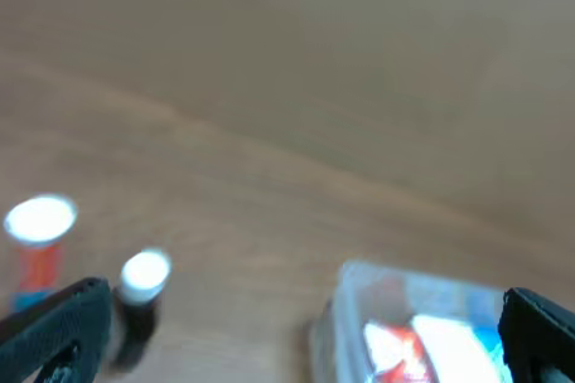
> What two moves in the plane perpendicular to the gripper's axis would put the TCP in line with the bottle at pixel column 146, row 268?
Left: 11.6 centimeters / down: 13.4 centimeters
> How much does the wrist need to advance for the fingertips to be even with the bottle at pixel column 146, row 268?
~16.3 centimeters
